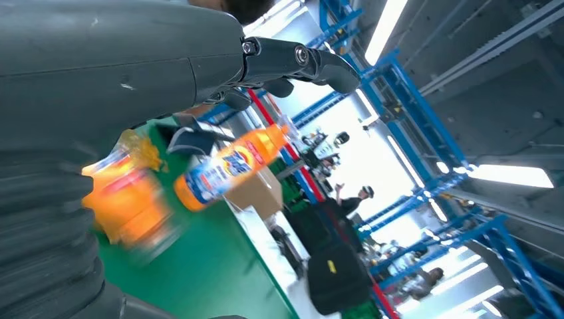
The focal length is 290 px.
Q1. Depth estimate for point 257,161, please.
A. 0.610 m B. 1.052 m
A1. A

